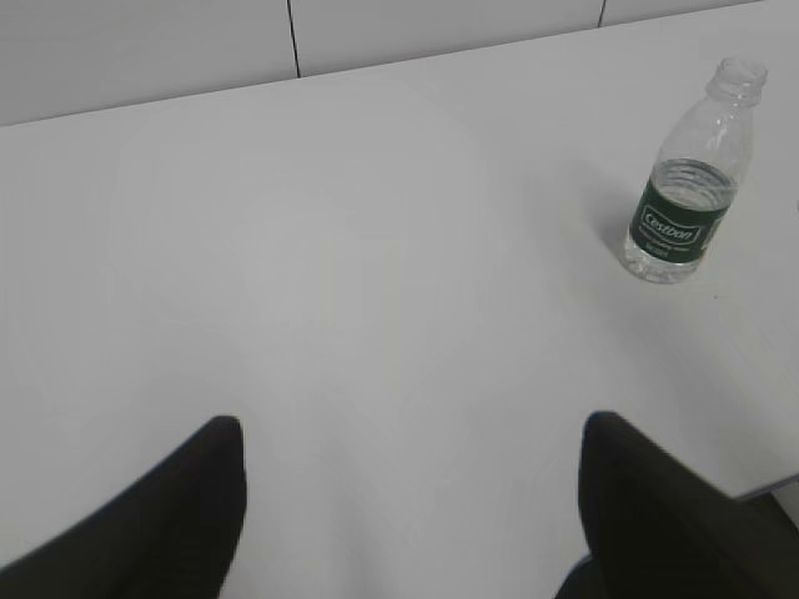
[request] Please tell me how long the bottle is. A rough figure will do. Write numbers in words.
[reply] Seventeen centimetres.
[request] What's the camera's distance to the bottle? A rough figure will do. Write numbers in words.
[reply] Forty-one centimetres.
